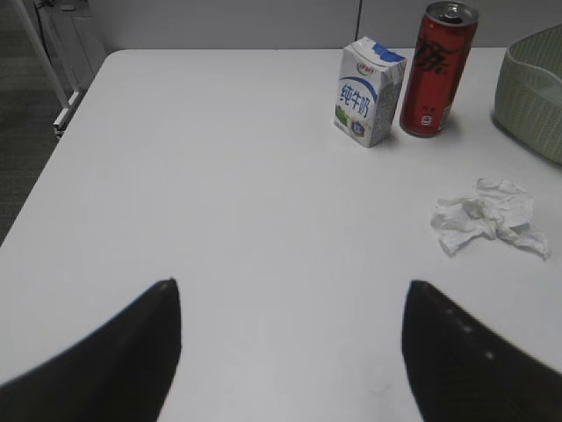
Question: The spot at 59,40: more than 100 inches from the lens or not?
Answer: nope

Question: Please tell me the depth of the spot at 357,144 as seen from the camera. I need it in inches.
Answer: ~20.6 inches

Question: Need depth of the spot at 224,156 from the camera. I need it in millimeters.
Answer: ~509 millimeters

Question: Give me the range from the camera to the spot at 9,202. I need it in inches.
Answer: ~54.8 inches

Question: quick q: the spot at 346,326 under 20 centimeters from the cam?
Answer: nope

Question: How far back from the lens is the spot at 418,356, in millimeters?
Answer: ~107 millimeters

